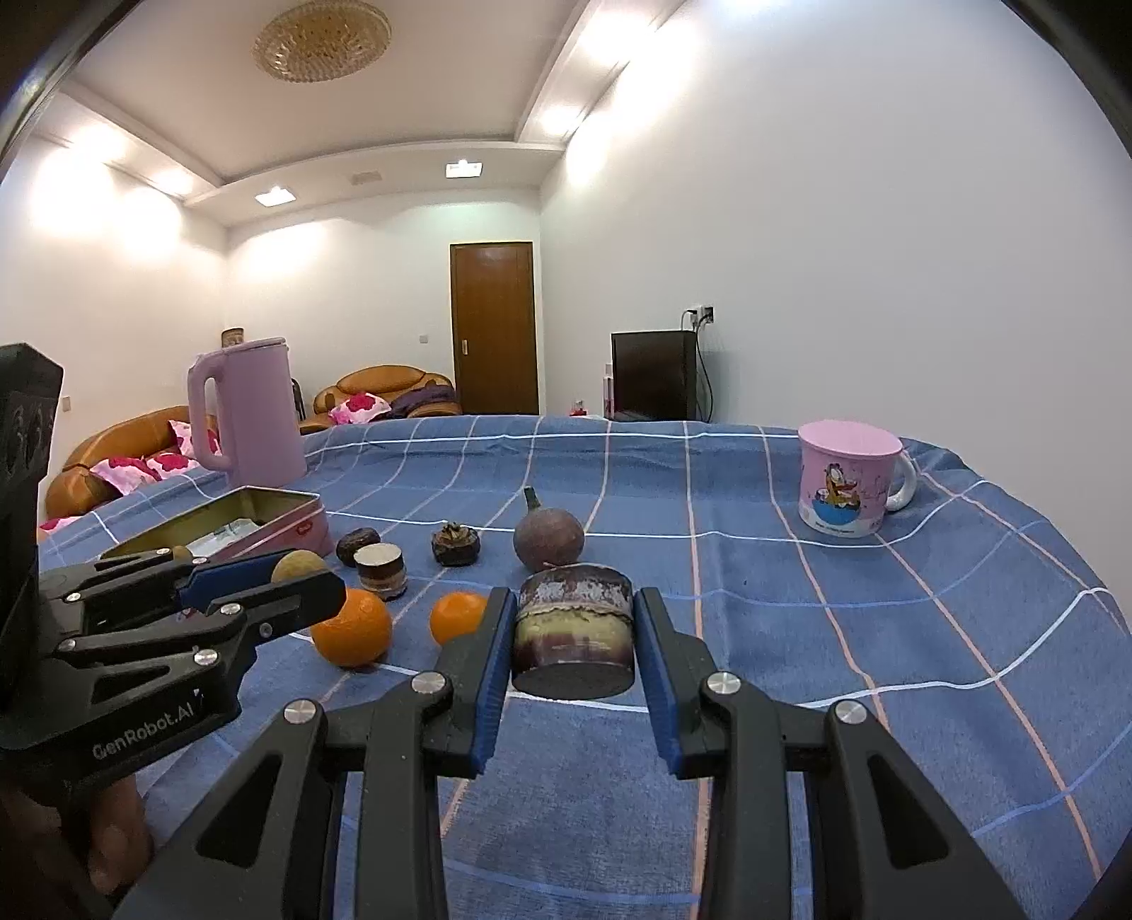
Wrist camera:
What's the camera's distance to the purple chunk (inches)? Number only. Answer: 4.0
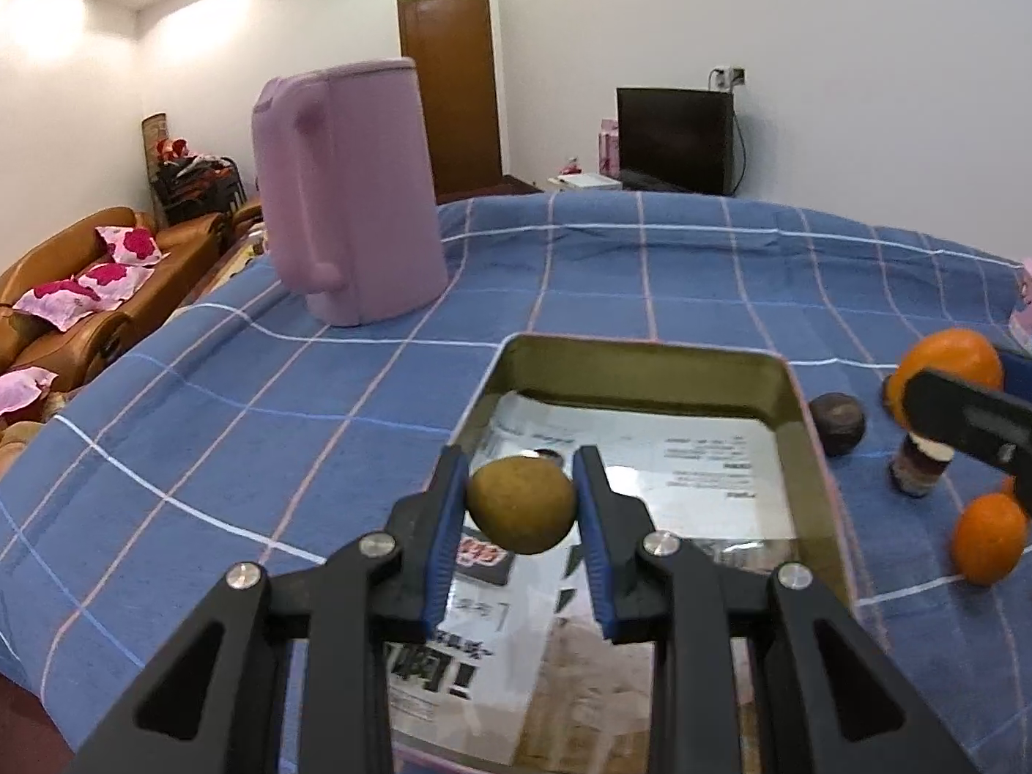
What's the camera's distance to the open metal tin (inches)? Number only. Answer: 8.9
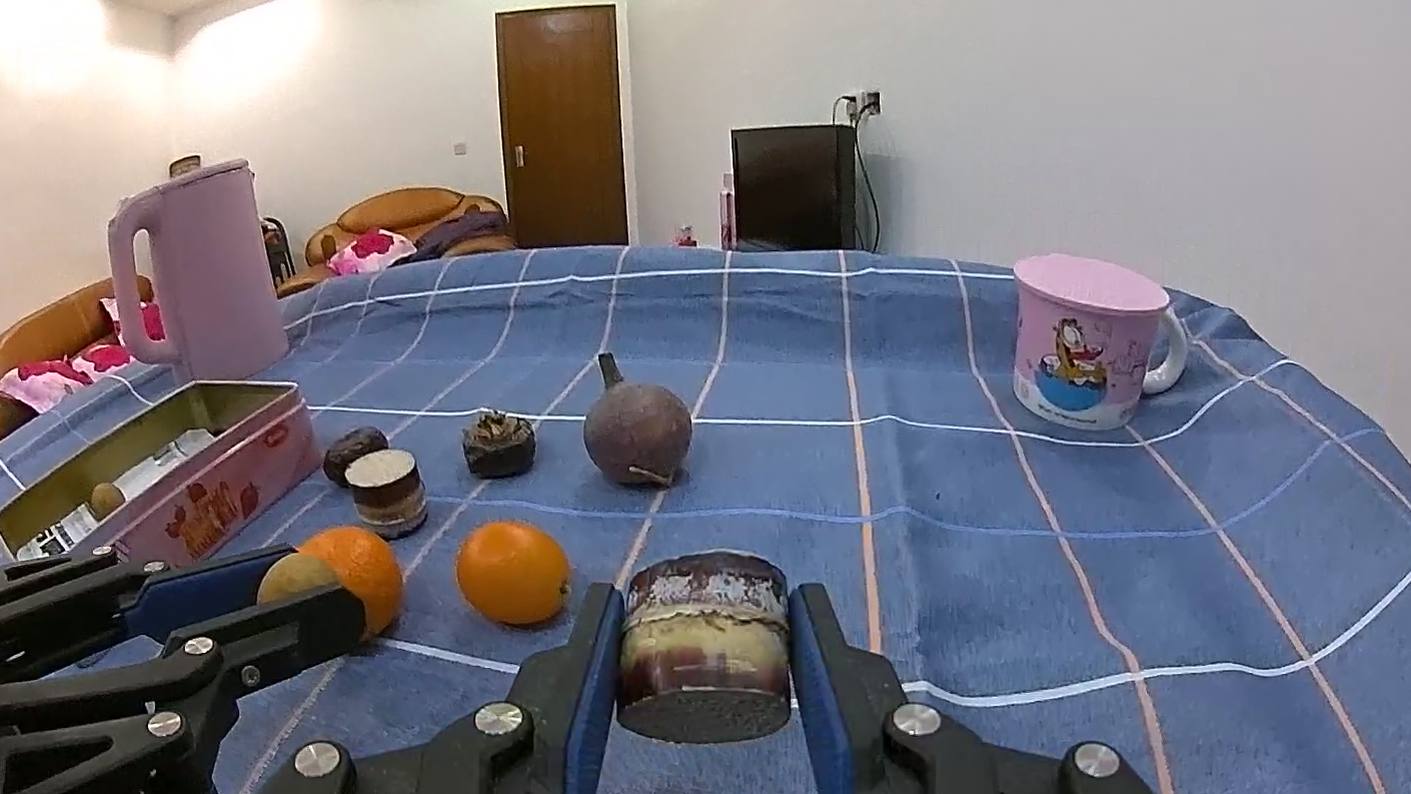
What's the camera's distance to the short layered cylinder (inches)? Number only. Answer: 3.9
